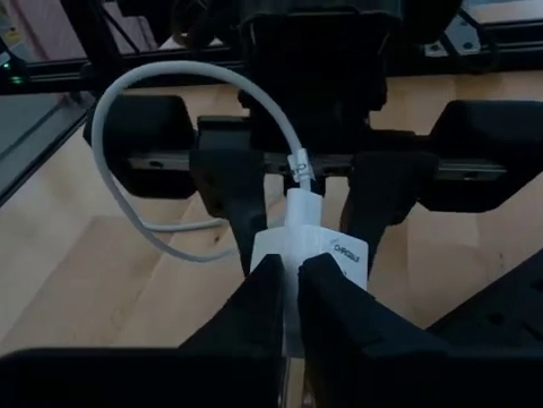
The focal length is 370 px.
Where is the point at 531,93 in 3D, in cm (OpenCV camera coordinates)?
(20.9, -8.9, 30.3)

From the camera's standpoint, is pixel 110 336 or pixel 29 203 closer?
pixel 110 336

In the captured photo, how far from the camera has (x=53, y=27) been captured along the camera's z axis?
2095 millimetres

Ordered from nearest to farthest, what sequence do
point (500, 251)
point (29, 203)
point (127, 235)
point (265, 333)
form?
point (265, 333) < point (500, 251) < point (127, 235) < point (29, 203)

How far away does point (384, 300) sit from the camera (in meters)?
0.203

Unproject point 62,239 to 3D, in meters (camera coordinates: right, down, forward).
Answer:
(-0.164, 0.028, 0.278)

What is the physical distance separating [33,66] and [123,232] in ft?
1.308

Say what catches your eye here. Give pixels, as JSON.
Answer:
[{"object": "USB cable", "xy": [104, 104]}]

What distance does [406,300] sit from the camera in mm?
201

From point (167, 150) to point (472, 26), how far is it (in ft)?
1.062

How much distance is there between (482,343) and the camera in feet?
0.539

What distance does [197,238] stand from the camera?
10.04 inches

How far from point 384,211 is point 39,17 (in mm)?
2632

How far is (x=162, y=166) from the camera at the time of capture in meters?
0.144

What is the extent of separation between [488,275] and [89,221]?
0.911 ft

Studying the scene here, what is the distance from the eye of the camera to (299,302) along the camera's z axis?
9.3 centimetres

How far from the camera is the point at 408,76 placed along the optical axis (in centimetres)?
35.3

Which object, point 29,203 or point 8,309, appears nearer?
point 8,309
